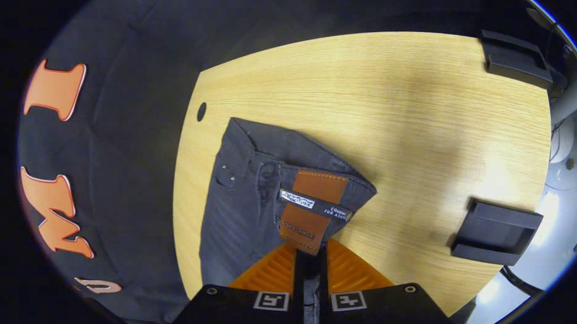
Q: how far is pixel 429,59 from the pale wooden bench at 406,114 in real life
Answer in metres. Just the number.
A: 0.068
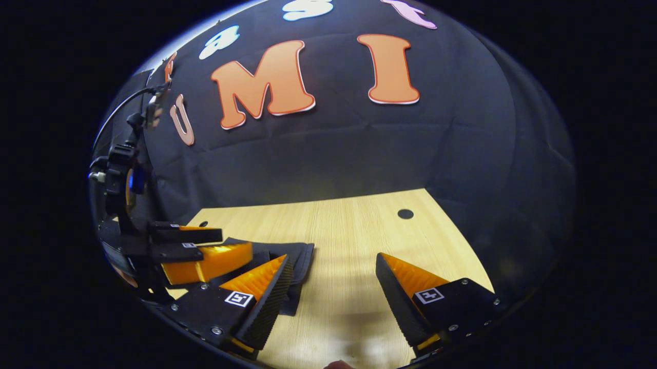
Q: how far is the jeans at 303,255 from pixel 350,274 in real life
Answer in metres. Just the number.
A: 0.132
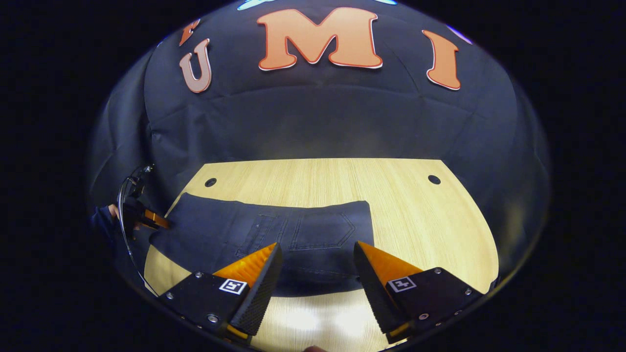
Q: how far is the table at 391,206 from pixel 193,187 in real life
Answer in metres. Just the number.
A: 0.717
